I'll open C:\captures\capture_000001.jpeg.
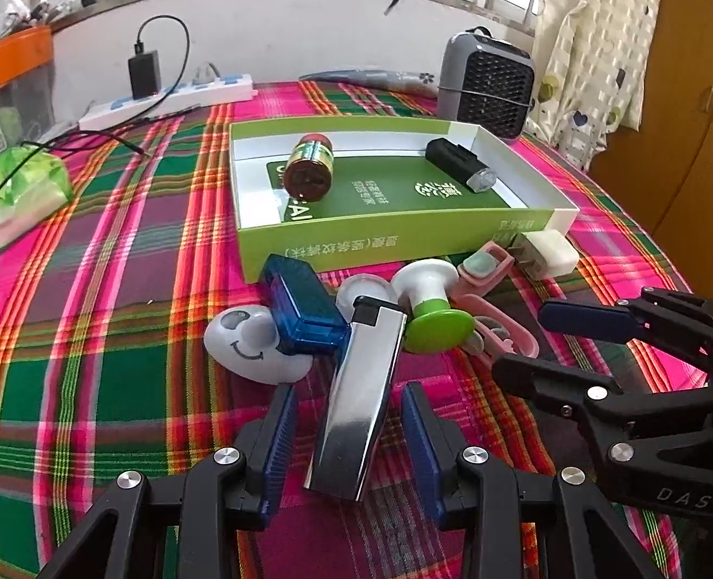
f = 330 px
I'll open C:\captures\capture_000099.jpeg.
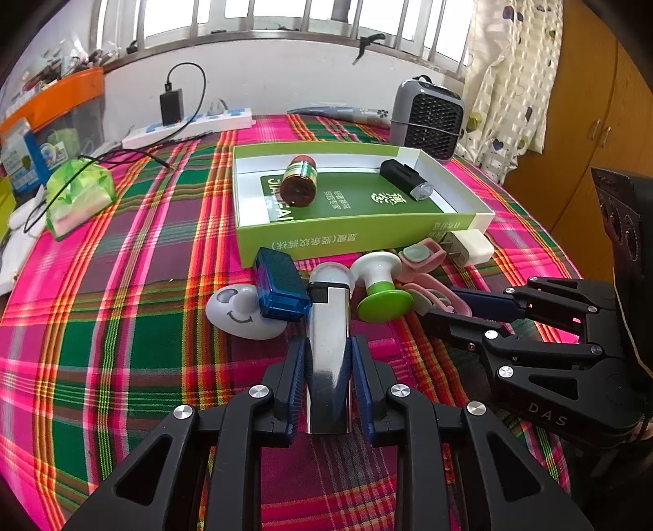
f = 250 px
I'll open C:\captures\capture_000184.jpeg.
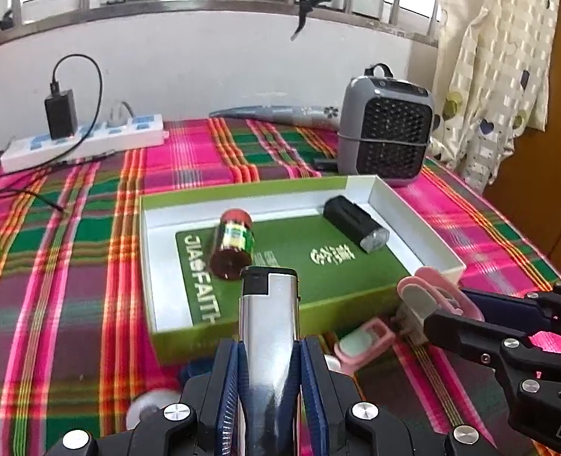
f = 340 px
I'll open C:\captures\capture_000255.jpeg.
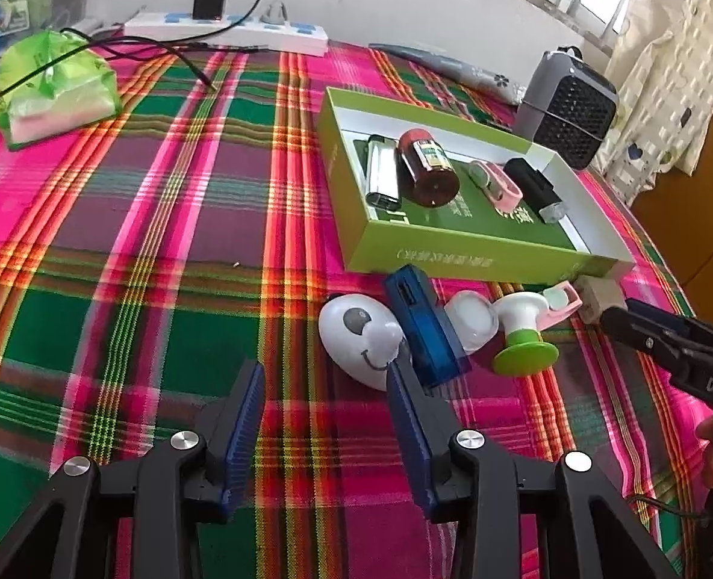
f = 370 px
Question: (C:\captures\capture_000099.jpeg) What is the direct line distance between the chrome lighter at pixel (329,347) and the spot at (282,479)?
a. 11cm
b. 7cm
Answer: b. 7cm

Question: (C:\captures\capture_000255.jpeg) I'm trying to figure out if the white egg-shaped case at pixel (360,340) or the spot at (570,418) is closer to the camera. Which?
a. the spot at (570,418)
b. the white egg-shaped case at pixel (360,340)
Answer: b. the white egg-shaped case at pixel (360,340)

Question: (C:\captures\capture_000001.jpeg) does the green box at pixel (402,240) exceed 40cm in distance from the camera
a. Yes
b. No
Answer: b. No

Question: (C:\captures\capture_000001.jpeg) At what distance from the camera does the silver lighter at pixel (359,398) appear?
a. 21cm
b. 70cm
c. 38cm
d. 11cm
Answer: d. 11cm

